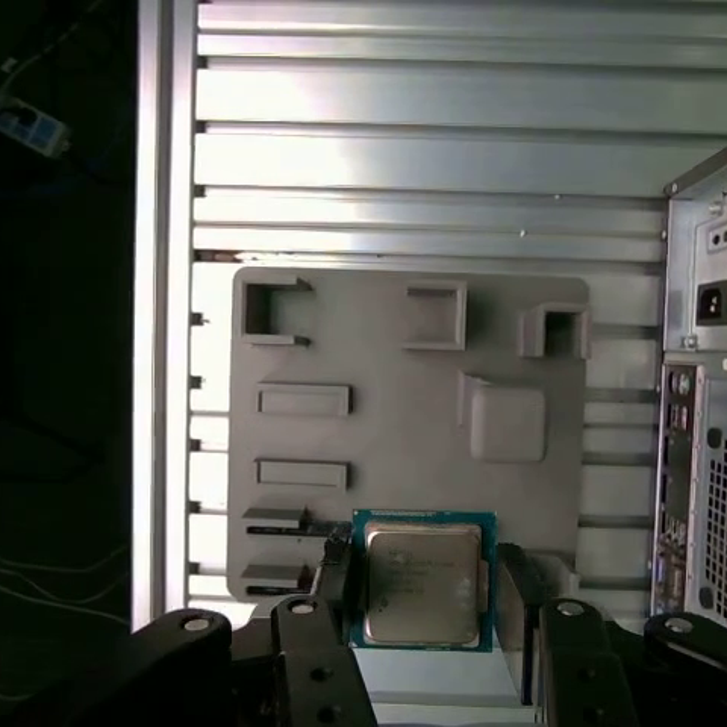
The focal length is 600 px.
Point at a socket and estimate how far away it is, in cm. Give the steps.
Position in the image: (12, 117)
Edges: (2, 134), (20, 100)
Size in pixels = √((20 - 2)² + (134 - 100)²) = 38 px
Real size ≈ 7.6 cm
Distance from the camera = focal length · real size / size in pixels = 600 · 7.6 / 38 = 120.0 cm
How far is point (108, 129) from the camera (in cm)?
120.2
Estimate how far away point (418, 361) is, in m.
0.37
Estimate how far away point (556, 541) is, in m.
0.37
